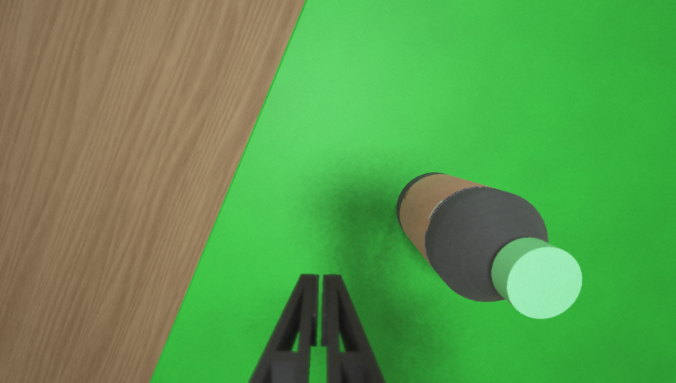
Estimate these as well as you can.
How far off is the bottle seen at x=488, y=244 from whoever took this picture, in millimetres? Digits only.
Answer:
151
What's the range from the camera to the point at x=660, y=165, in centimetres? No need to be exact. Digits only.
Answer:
27
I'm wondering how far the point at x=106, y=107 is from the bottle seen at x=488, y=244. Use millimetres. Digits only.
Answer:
1128
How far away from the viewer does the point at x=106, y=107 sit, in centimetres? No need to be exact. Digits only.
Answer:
96
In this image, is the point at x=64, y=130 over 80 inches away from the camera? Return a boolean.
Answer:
False
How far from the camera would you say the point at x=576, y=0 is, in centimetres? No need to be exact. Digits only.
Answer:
25
